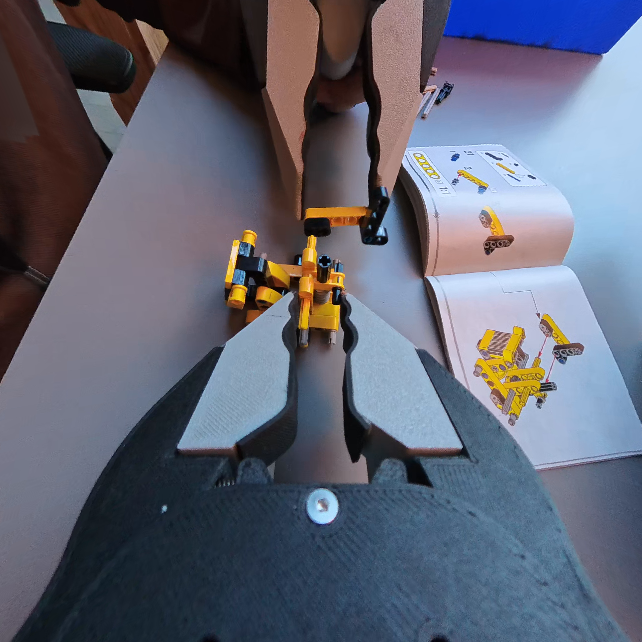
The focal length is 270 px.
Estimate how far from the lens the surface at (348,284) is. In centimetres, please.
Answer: Close to 17.8 cm.
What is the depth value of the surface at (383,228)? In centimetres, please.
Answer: Around 15.2 cm.
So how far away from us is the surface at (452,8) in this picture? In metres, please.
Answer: Looks like 0.260 m.
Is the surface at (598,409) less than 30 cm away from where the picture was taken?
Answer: Yes
